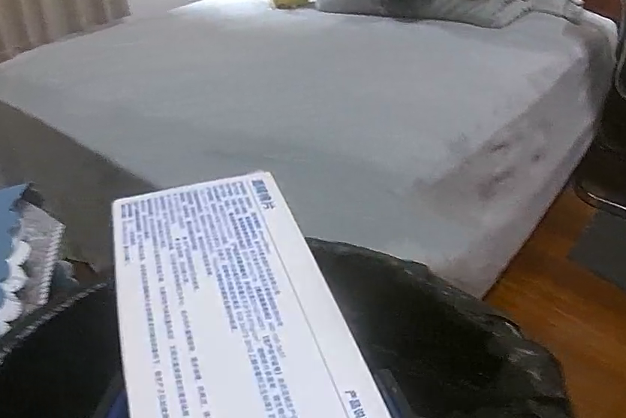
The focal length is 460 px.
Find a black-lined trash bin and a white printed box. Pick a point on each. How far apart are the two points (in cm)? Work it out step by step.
Black-lined trash bin: pixel (501, 319), depth ≈ 21.6 cm
White printed box: pixel (239, 349), depth ≈ 10.3 cm
Offset across the image ≈ 13.4 cm
Depth offset = 21.6 - 10.3 = 11.3 cm
Straight-line distance = √(offset across the image² + depth offset²) = √(13.4² + 11.3²) = 17.5 cm
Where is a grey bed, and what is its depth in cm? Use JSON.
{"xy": [327, 93], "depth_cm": 68.2}
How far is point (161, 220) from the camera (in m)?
0.135
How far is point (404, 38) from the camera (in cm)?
95.8
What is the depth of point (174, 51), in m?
1.090
